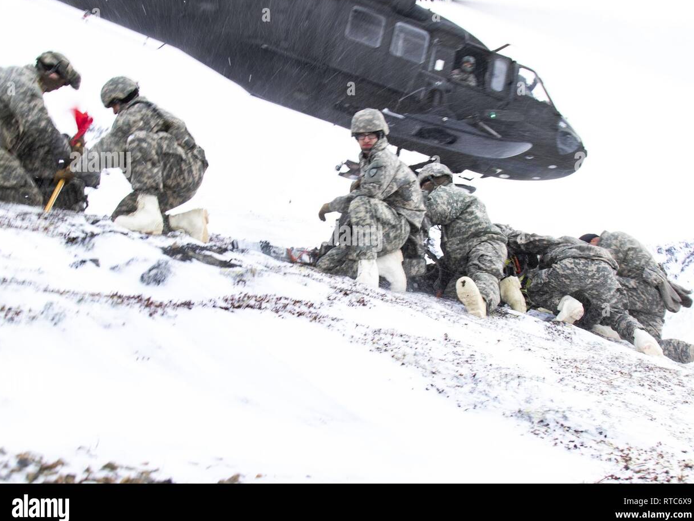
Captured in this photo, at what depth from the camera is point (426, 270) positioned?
18.0ft

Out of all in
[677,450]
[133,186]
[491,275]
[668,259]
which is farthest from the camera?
[668,259]

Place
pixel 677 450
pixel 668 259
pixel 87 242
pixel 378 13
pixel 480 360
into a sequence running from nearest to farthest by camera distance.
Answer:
pixel 677 450, pixel 480 360, pixel 87 242, pixel 378 13, pixel 668 259

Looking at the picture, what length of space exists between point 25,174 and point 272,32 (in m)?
3.66

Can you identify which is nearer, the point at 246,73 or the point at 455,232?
the point at 455,232

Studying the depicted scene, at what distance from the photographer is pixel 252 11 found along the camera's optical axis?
6.62 meters

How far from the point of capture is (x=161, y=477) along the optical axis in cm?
112

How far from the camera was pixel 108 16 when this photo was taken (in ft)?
21.5

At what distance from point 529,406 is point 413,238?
10.3ft

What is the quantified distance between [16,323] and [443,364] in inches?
58.8

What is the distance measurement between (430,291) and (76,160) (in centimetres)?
310

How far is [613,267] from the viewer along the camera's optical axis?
516 centimetres

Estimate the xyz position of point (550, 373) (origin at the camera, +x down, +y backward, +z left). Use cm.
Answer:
(51, -263, -92)

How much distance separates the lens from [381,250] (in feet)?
15.7

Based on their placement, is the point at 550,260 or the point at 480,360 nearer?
the point at 480,360

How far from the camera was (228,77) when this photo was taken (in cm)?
749

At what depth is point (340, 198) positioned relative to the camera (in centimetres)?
502

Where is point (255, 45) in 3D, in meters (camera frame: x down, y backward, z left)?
(-2.53, -6.91, 1.07)

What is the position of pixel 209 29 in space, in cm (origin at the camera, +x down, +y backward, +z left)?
(-267, -680, 159)

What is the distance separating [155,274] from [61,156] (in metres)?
2.04

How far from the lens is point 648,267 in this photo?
554 cm

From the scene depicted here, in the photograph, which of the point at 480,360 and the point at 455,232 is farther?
the point at 455,232

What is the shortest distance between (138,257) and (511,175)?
7.98 meters
